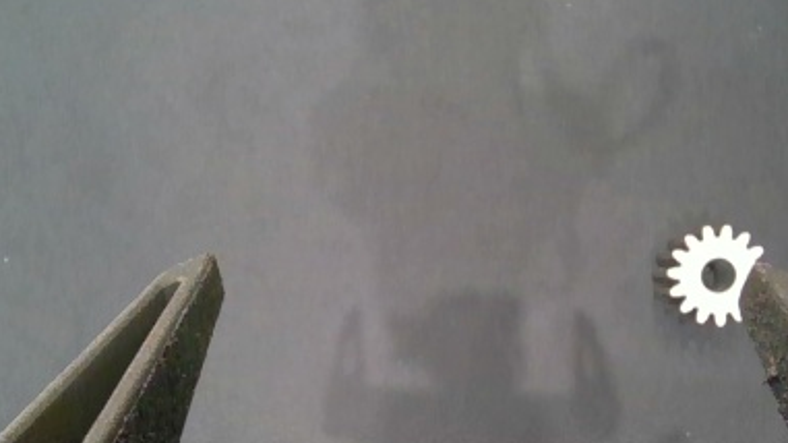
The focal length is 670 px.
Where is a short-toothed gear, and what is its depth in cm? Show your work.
Position in the image: (718, 249)
Edge pixels: (697, 318), (725, 227)
Span in pixels = √((725 - 697)² + (318 - 227)²) = 95 px
True span ≈ 4.0 cm
Depth = focal length × true span / span in pixels = 670 × 4.0 / 95 = 28.2 cm
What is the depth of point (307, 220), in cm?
31.8
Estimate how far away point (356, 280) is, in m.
0.318
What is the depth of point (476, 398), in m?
0.315
